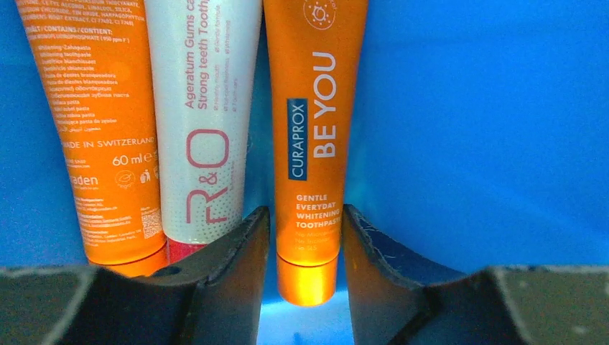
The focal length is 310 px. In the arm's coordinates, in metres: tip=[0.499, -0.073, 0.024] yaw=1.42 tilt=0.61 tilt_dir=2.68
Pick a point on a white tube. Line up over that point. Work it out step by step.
White tube: at (204, 31)
Going straight down, the gripper lands at: (303, 212)
Error right in the image ≈ -0.037 m
Error up in the image ≈ 0.077 m
Image right, in the arm's axes = (cos(yaw), sin(yaw)) = (cos(1.42), sin(1.42)) = (0.150, 0.989)
Image up, in the arm's axes = (-sin(yaw), cos(yaw)) = (-0.989, 0.150)
Move = error right × image right + error up × image up = -0.037 × (0.150, 0.989) + 0.077 × (-0.989, 0.150) = (-0.082, -0.025) m
New position = tip + move = (0.499, -0.073) + (-0.082, -0.025) = (0.417, -0.098) m
Length of the move = √((-0.082)² + (-0.025)²) = 0.086 m
Already lined up (within 0.02 m)? 0.086 ≥ 0.02, so no
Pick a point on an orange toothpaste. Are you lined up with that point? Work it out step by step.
Orange toothpaste: at (87, 36)
Going straight down, the gripper lands at: (303, 212)
Error right in the image ≈ -0.074 m
Error up in the image ≈ 0.076 m
Image right, in the arm's axes = (cos(yaw), sin(yaw)) = (cos(1.42), sin(1.42)) = (0.150, 0.989)
Image up, in the arm's axes = (-sin(yaw), cos(yaw)) = (-0.989, 0.150)
Move = error right × image right + error up × image up = -0.074 × (0.150, 0.989) + 0.076 × (-0.989, 0.150) = (-0.086, -0.062) m
New position = tip + move = (0.499, -0.073) + (-0.086, -0.062) = (0.413, -0.135) m
Length of the move = √((-0.086)² + (-0.062)²) = 0.106 m
Lined up (within 0.02 m)? 0.106 ≥ 0.02, so no
